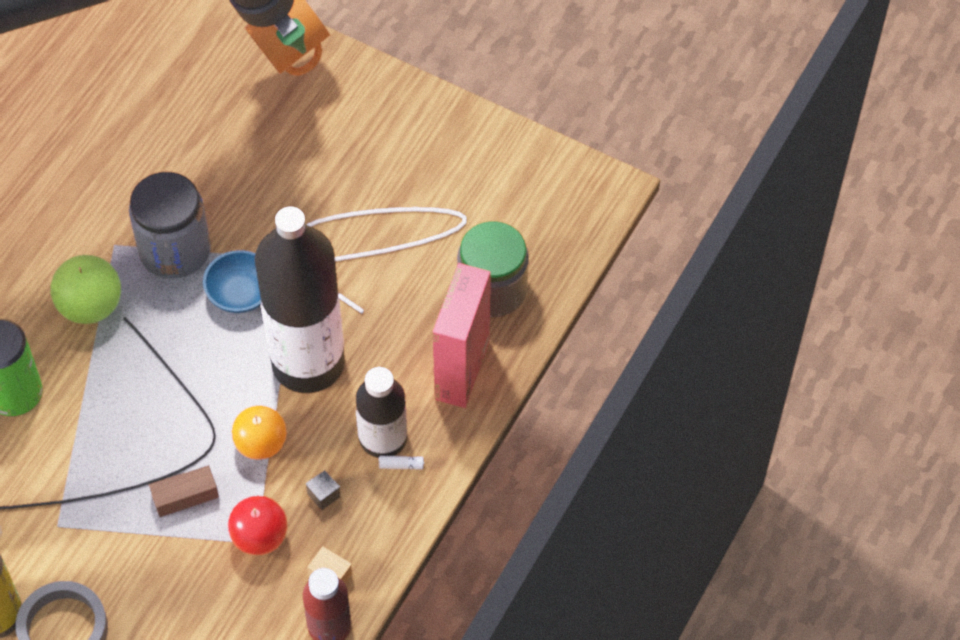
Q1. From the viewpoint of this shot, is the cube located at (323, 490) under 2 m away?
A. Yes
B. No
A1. B

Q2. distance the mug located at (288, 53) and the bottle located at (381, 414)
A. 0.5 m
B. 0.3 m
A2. A

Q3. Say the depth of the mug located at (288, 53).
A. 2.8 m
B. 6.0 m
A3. A

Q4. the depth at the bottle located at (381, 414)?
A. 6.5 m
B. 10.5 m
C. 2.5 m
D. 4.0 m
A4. C

